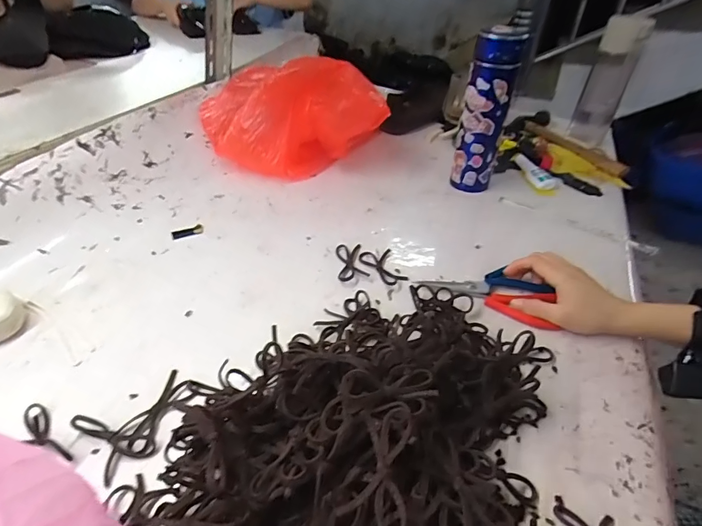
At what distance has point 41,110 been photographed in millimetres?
653

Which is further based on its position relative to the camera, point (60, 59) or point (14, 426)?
point (60, 59)

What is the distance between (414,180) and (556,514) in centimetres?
48.0

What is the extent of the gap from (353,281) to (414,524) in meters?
0.276

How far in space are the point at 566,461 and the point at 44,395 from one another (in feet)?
1.476

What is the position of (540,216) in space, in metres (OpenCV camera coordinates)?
(0.278, -0.069, 0.589)

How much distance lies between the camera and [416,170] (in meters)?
0.668

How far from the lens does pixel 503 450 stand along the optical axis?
33.0cm

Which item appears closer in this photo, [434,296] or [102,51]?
[434,296]

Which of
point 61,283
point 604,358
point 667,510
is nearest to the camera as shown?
point 667,510

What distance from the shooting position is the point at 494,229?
0.576 meters

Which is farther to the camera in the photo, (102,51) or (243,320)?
(102,51)

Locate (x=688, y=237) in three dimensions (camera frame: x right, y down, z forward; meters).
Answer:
(1.226, -0.091, 1.455)

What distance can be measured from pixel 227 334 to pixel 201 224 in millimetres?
209

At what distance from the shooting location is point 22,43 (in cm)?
72.5

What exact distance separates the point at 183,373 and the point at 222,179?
14.74 inches

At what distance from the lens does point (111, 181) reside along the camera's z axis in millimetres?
579

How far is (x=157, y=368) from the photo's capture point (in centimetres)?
38.3

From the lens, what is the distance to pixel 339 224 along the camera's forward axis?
1.841ft

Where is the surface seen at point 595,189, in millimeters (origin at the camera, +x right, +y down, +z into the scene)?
(388, -117, 636)

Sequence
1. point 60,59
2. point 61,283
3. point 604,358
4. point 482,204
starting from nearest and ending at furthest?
point 604,358
point 61,283
point 482,204
point 60,59

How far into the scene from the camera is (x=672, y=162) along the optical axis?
4.517ft

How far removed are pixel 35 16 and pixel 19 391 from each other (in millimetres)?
732
